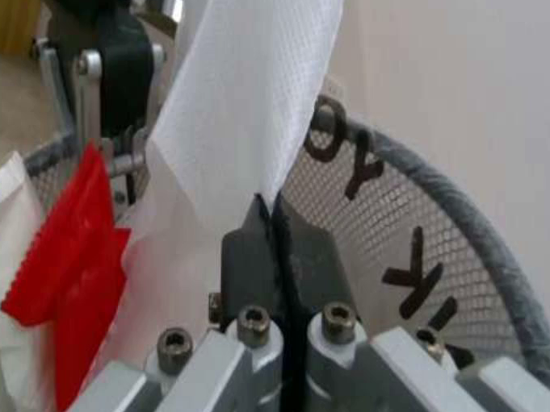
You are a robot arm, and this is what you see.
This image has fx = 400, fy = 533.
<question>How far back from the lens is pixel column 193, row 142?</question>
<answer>approx. 15.7 centimetres</answer>
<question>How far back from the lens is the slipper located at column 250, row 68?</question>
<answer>approx. 14.3 centimetres</answer>
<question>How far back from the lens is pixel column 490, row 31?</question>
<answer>approx. 108.8 centimetres</answer>
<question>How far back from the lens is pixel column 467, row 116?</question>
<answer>approx. 112.7 centimetres</answer>
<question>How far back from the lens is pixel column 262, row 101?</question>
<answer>approx. 14.1 centimetres</answer>
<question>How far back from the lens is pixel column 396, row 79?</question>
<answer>approx. 113.5 centimetres</answer>
